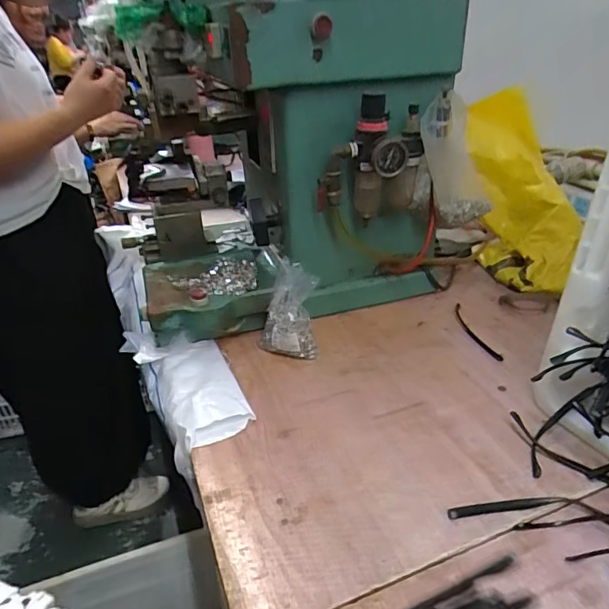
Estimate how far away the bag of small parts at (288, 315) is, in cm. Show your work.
Endpoints: (301, 265), (278, 354)
Actual span ≈ 11.7 cm
Span in pixels = √((301 − 278)² + (354 − 265)²) = 92 px
Focal length ≈ 490 px
Depth = focal length × actual span / span in pixels = 490 × 11.7 / 92 = 62.3 cm
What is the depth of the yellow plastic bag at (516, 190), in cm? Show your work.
Endpoints: (515, 86), (536, 292)
Actual span ≈ 32.8 cm
Span in pixels = √((536 − 515)² + (292 − 86)²) = 207 px
Depth = focal length × actual span / span in pixels = 490 × 32.8 / 207 = 77.6 cm
